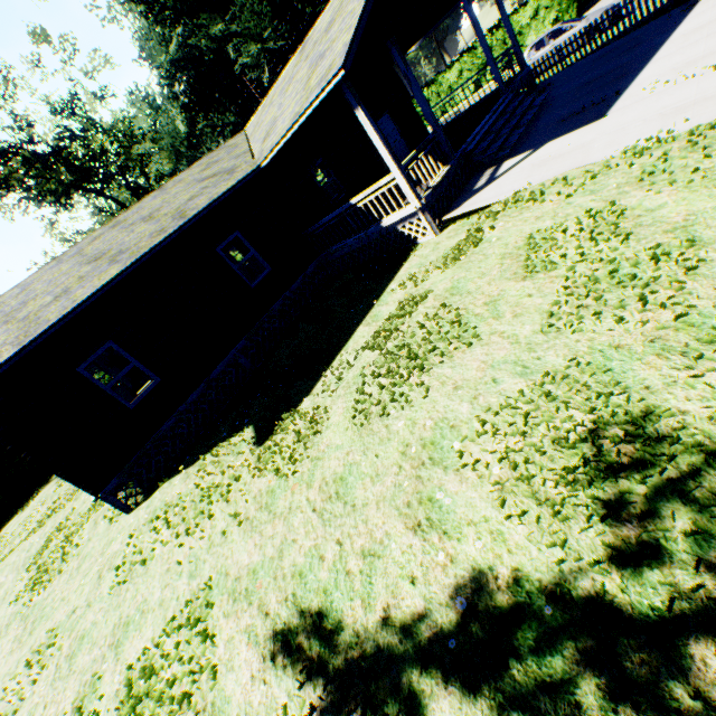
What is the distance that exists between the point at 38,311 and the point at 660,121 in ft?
46.7

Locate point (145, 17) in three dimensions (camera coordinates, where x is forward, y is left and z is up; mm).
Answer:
(45938, 27204, 43712)

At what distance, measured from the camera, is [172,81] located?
48.0 m

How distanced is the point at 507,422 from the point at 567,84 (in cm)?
1410

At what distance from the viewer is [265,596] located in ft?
14.0

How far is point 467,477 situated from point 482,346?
1.98 m

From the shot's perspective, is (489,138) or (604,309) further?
(489,138)

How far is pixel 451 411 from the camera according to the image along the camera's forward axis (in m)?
4.54

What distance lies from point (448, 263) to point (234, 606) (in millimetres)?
7261

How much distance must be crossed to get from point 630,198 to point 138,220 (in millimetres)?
13242

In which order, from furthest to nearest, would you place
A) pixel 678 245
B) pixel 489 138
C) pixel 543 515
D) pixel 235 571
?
pixel 489 138 → pixel 235 571 → pixel 678 245 → pixel 543 515

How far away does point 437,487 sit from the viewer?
12.8ft

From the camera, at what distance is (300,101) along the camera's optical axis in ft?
31.0

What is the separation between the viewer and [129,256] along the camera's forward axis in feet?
29.7

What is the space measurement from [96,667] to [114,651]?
0.36m

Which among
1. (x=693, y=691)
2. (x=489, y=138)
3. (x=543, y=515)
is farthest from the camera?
(x=489, y=138)

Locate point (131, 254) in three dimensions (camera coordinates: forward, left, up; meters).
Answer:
(9.12, 5.77, 2.64)

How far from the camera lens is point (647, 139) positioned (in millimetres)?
6570

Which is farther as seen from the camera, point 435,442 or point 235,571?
point 235,571

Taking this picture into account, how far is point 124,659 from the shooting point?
16.7 feet

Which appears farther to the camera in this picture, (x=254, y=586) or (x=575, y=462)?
(x=254, y=586)

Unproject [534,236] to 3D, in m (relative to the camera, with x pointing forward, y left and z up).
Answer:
(6.20, -3.05, 2.10)

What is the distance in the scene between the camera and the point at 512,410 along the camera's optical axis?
3.99 meters
